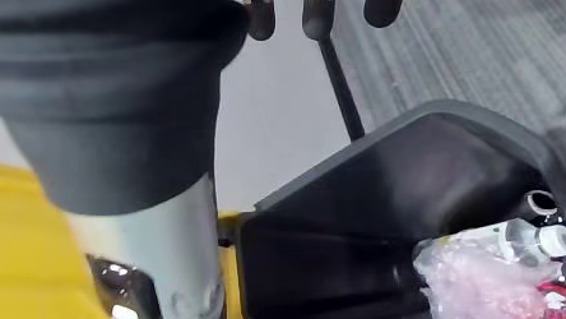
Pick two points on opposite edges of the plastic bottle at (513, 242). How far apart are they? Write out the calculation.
Actual size ≈ 4.4 cm
Opposite edges: (510, 261), (517, 219)
Size in pixels = √((517 − 510)² + (261 − 219)²) = 43 px
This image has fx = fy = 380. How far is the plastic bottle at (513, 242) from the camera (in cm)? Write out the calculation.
Distance = focal length × actual size ÷ size in pixels = 380 × 4.4 ÷ 43 = 38.9 cm
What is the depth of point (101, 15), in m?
0.047
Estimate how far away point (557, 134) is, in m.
0.537
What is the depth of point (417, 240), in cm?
48.4
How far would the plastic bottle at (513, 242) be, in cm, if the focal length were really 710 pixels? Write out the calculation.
Distance = focal length × actual size ÷ size in pixels = 710 × 4.4 ÷ 43 = 72.7 cm
